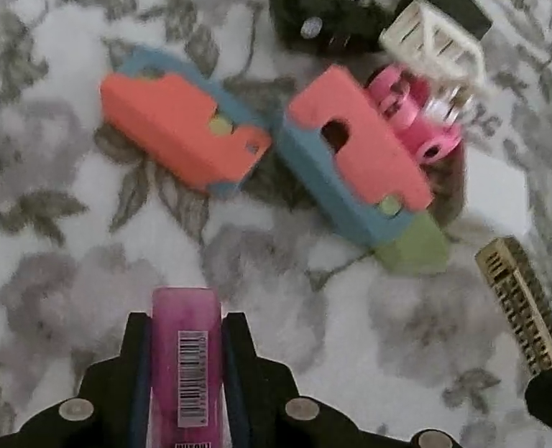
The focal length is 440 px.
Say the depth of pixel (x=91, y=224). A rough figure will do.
around 16 centimetres
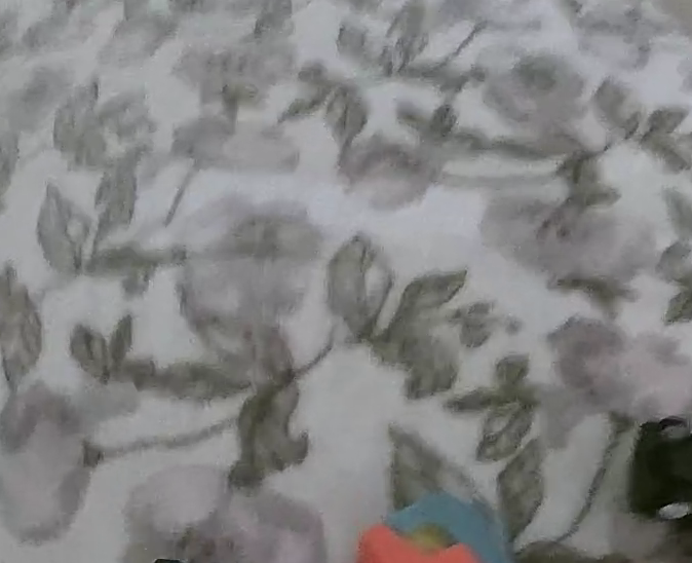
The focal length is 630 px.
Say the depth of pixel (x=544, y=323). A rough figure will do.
around 24 centimetres
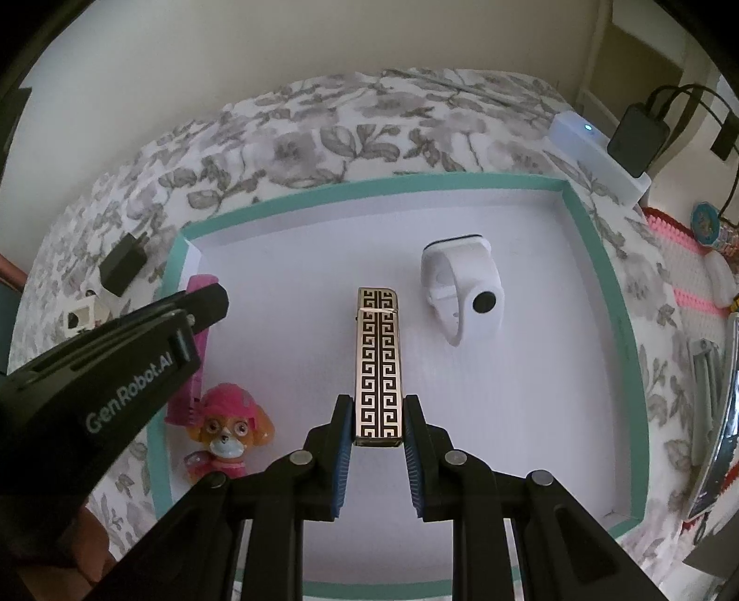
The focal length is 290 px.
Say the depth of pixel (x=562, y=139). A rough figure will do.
around 20 centimetres
